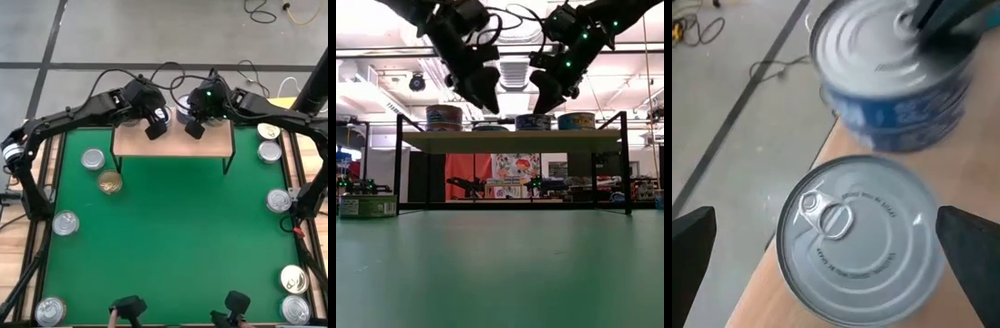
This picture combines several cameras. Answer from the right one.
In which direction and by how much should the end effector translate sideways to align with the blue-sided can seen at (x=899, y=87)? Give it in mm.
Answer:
35 millimetres to the right, more or less.
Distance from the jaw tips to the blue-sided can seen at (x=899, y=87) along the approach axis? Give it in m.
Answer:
About 0.045 metres.
